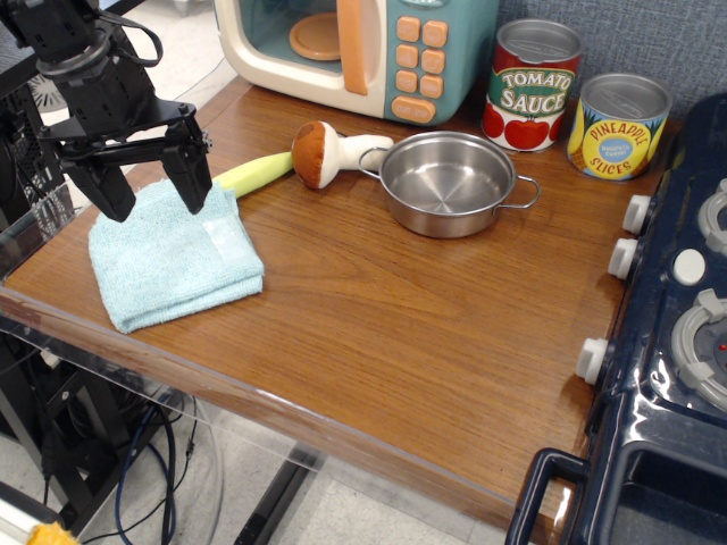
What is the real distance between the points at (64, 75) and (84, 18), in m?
0.03
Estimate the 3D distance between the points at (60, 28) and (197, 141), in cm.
8.9
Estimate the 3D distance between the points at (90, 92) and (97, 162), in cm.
5.6
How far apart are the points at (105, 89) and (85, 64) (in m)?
0.02
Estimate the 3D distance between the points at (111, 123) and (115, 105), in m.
0.01
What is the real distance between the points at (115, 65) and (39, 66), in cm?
3.9
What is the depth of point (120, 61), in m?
0.39
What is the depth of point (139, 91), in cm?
40.3
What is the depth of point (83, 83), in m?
0.37
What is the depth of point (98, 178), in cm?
42.3
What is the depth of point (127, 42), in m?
0.40
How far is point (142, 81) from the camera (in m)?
0.41
